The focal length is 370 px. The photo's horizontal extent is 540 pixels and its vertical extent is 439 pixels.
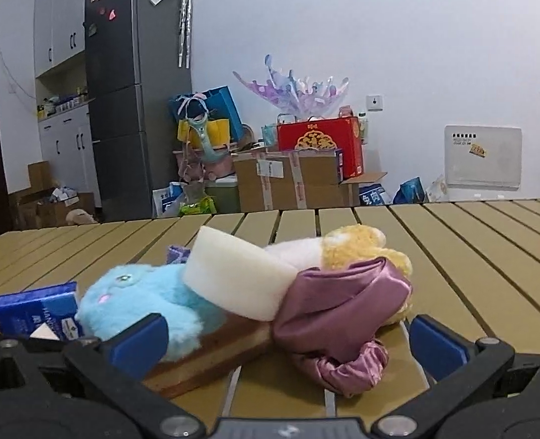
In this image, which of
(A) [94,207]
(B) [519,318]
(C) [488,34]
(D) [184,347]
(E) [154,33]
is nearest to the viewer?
(D) [184,347]

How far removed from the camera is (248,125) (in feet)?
7.52

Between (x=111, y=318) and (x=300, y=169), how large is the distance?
147.2 centimetres

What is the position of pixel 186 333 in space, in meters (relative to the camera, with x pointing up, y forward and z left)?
(-0.055, 0.173, 0.041)

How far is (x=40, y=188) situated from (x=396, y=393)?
3.67 meters

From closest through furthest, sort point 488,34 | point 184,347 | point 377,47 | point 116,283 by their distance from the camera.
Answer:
point 184,347 < point 116,283 < point 488,34 < point 377,47

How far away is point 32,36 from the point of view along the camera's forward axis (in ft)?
9.18

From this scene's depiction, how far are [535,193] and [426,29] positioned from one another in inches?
42.80

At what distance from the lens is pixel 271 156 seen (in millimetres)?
1636

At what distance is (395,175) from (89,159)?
2.32 m

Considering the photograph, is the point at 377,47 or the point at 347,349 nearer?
the point at 347,349

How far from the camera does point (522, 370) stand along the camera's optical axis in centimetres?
6.9

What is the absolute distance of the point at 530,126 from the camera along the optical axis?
158.4 cm

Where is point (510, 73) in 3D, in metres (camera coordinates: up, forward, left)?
(0.795, 1.560, -1.269)

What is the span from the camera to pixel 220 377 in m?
0.22

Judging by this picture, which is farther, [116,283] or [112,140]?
[112,140]

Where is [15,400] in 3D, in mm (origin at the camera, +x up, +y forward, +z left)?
(-34, 53, 50)

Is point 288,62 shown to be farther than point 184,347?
Yes

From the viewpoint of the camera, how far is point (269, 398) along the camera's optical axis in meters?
0.20

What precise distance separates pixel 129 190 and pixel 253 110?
0.93 m

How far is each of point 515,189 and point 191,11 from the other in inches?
94.31

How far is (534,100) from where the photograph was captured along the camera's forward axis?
1.53 meters

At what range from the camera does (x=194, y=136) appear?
2083mm
